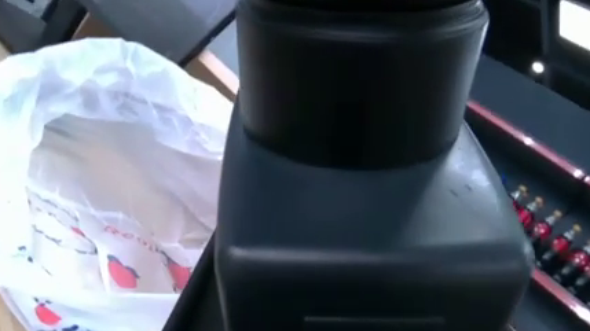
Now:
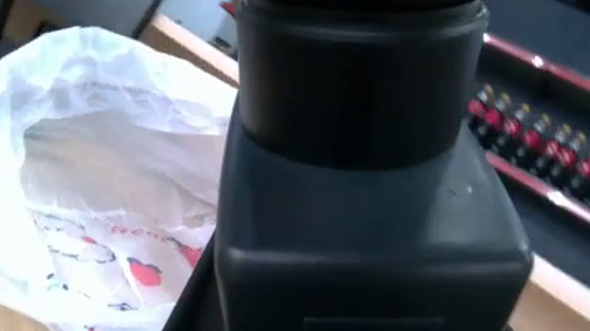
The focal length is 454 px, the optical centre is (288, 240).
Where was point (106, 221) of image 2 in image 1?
[101, 220]
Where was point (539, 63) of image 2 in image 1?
[579, 175]
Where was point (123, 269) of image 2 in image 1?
[100, 264]
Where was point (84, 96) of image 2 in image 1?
[114, 104]
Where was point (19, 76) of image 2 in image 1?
[54, 69]
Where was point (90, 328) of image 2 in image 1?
[40, 303]
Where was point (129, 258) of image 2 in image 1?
[110, 256]
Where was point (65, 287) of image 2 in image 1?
[29, 259]
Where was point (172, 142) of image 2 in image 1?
[187, 162]
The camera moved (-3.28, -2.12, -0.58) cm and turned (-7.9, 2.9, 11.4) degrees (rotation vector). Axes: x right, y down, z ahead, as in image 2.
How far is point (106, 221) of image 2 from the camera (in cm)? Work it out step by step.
In image 1: (101, 220)
Lens distortion: small
Without the rotation = (101, 220) rotated by (7.9, -2.9, -11.4) degrees = (65, 197)
Shift in x = 65 - 106 = -41 px
Pixels from centre = 65 - 288 = -223 px
Depth = (focal length × move right - pixels from centre × move ahead) / shift = (454 × (-3.28) - (-223) × (-0.58)) / (-41) = (-1489.12 - 129.34) / (-41) = -1618.46 / (-41) = 39.5 cm
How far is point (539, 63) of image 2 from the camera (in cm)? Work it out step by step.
In image 1: (579, 175)
Lens distortion: small
Without the rotation = (579, 175) rotated by (7.9, -2.9, -11.4) degrees = (533, 57)
Shift in x = 533 - 539 = -6 px, too small to triangulate
Depth ≈ 168.9 cm
